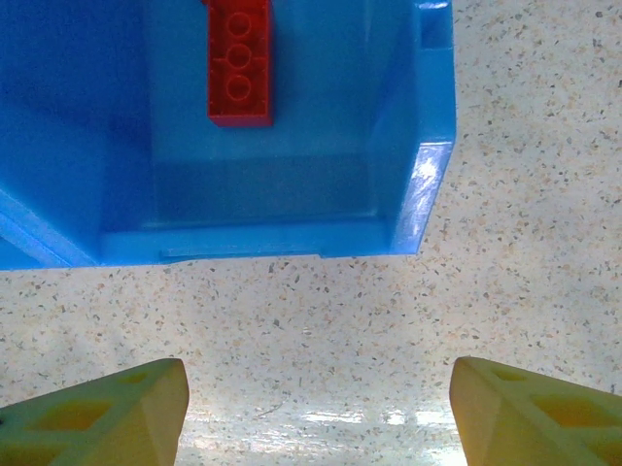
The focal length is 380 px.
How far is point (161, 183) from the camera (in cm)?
22.0
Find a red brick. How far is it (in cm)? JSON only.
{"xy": [238, 69], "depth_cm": 19.5}
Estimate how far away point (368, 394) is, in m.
0.219
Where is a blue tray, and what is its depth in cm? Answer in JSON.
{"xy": [427, 184], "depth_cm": 12.0}
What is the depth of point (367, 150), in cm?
21.2
